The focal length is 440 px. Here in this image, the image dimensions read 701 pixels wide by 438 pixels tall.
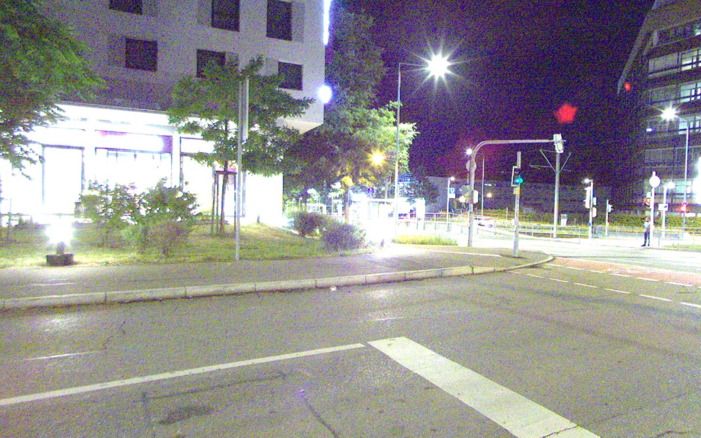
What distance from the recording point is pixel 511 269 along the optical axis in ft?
35.6

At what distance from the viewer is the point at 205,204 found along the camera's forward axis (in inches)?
659

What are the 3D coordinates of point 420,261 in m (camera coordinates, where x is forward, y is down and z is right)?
(10.30, 0.97, 1.65)

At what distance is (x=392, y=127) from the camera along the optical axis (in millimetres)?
32506

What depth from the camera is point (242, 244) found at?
12.5 meters

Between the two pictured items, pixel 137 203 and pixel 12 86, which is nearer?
pixel 12 86

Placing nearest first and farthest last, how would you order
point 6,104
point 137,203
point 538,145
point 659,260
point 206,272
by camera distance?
point 206,272 → point 6,104 → point 137,203 → point 659,260 → point 538,145

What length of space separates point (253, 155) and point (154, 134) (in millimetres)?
8463

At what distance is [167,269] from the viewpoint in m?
8.09

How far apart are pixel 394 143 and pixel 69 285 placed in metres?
23.4

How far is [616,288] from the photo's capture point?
27.4ft

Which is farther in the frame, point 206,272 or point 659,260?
point 659,260

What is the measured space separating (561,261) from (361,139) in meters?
18.2

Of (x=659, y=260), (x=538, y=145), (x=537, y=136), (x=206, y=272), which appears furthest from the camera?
(x=538, y=145)

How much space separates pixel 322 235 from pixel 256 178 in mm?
9743

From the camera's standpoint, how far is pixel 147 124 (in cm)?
1939

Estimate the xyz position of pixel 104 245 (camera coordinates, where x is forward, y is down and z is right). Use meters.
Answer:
(10.58, 0.59, -5.69)

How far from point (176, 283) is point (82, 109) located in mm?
13569

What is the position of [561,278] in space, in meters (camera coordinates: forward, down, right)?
(9.58, 1.26, 4.67)

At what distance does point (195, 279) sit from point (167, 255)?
2.29 metres

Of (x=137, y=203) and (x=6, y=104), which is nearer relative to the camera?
(x=6, y=104)

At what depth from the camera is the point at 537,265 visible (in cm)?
1191

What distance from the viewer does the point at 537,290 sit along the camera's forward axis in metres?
7.90
